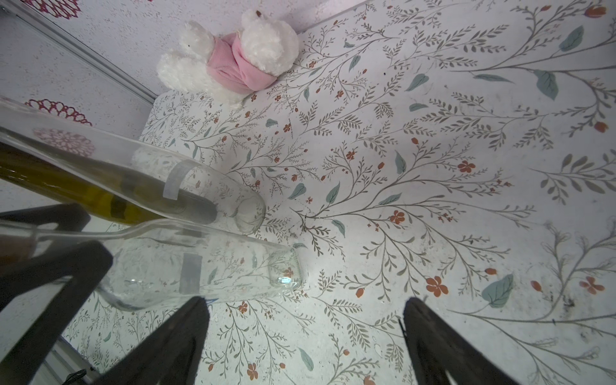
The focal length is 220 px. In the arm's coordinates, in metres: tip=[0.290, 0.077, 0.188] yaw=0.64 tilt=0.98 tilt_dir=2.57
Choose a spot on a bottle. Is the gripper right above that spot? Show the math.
Bottle: at (61, 191)
Where the gripper would land: (383, 300)
Offset right in the image ≈ -0.321 m
Offset up in the image ≈ 0.108 m
Image right, in the arm's axes = (cos(yaw), sin(yaw)) = (cos(0.64), sin(0.64)) = (0.802, 0.597)
Image up, in the arm's axes = (-sin(yaw), cos(yaw)) = (-0.597, 0.802)
Move = offset right × image right + offset up × image up = -0.321 × (0.802, 0.597) + 0.108 × (-0.597, 0.802) = (-0.322, -0.105) m
Target = tip + move = (0.290, 0.077) + (-0.322, -0.105) = (-0.032, -0.028) m
Distance to move = √((-0.322)² + (-0.105)²) = 0.339 m
Lined up (within 0.02 m)? 0.339 ≥ 0.02, so no
